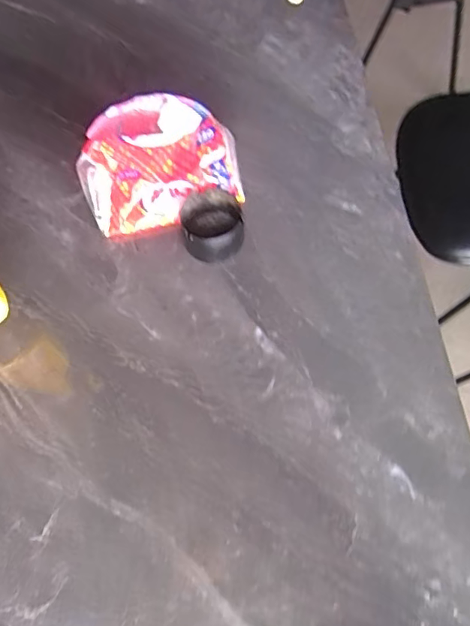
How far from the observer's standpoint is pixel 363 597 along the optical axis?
1.398 ft

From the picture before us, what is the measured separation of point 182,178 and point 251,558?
1.488ft

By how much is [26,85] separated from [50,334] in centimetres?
41.5

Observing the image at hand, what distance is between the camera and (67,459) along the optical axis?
1.675 feet

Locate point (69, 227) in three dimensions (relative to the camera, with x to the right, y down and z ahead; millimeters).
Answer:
(-220, -104, 664)

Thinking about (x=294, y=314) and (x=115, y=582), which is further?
(x=294, y=314)

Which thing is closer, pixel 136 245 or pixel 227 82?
pixel 136 245

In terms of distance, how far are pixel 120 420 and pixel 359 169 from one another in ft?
1.51

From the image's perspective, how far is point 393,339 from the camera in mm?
552

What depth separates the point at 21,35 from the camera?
2.779 ft

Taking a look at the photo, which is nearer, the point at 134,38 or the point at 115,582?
the point at 115,582

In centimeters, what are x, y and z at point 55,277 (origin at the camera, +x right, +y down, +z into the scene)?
(-22.9, -3.7, 62.4)

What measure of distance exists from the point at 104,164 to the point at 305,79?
33.5cm

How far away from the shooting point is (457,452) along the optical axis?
489 mm

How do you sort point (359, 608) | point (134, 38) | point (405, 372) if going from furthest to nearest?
point (134, 38), point (405, 372), point (359, 608)

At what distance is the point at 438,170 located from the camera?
1359mm

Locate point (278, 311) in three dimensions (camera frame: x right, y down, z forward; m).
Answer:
(0.054, 0.004, 0.579)

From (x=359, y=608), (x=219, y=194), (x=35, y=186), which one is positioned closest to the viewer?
(x=359, y=608)

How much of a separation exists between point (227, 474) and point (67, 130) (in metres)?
0.55

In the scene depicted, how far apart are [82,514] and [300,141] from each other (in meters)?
0.56

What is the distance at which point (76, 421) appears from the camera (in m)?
0.53

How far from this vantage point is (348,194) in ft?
2.16

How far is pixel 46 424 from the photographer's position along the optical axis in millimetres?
534
